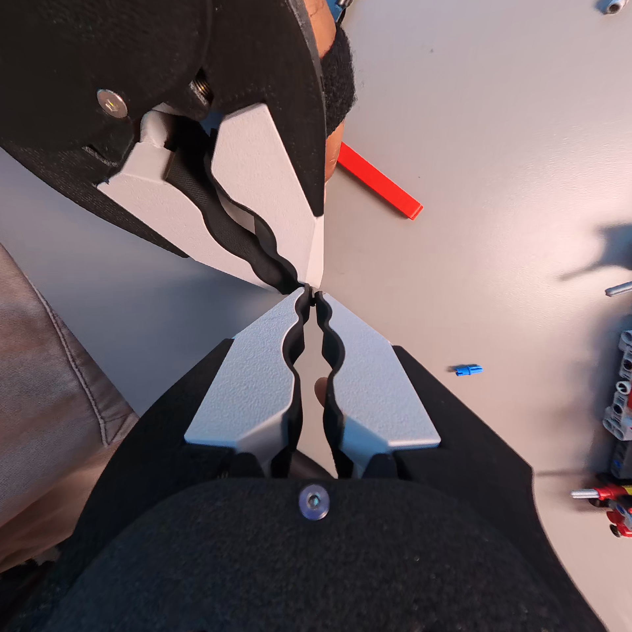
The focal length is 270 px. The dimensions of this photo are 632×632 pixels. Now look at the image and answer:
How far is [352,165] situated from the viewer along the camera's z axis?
13.3 centimetres

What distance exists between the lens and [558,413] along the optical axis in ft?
0.59

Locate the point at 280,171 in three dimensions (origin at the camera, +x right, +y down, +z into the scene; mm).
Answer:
(-11, -45, 82)

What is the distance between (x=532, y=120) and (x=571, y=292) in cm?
9.3

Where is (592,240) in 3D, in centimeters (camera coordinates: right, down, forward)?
(14.5, -4.0, 13.9)

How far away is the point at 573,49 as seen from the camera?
0.371 ft

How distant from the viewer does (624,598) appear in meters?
0.24

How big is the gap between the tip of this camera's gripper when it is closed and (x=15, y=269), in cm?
19.9

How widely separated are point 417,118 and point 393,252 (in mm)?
64

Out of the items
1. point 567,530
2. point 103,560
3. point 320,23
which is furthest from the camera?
point 567,530

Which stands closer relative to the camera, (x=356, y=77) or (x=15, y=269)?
(x=356, y=77)

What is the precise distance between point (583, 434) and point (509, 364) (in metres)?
0.08

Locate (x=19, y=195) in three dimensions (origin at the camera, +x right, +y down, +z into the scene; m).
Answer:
(-0.182, -0.074, 0.163)

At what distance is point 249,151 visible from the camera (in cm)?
7.7

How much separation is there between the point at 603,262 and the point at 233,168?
19.0 cm

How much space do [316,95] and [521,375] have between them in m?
0.19

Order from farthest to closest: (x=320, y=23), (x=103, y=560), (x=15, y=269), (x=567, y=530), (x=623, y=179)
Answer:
1. (x=567, y=530)
2. (x=15, y=269)
3. (x=623, y=179)
4. (x=320, y=23)
5. (x=103, y=560)

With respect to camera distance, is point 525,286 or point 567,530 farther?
point 567,530

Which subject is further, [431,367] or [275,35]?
[431,367]

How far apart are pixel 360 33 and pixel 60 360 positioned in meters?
0.27

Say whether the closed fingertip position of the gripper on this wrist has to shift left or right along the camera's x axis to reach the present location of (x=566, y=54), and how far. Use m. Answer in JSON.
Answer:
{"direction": "right", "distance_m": 0.107}

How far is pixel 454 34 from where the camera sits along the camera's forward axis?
115 mm

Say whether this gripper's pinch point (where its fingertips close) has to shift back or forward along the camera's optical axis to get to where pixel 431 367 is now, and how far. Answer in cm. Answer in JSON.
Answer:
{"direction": "forward", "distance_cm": 2.5}

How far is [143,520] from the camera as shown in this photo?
0.155 ft

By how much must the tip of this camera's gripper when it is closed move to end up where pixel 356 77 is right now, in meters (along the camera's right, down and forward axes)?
(0.019, -0.097, -0.028)

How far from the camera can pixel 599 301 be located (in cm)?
15.0

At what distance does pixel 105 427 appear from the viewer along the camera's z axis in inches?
8.31
